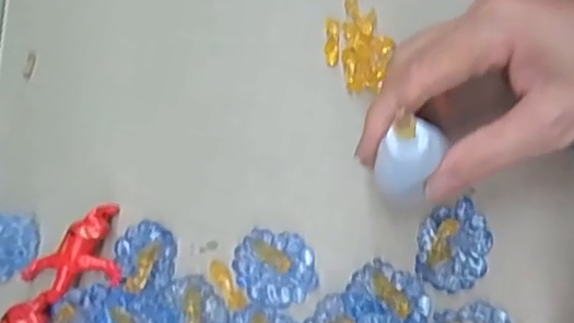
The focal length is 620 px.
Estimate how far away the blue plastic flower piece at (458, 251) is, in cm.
27.1
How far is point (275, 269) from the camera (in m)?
0.27
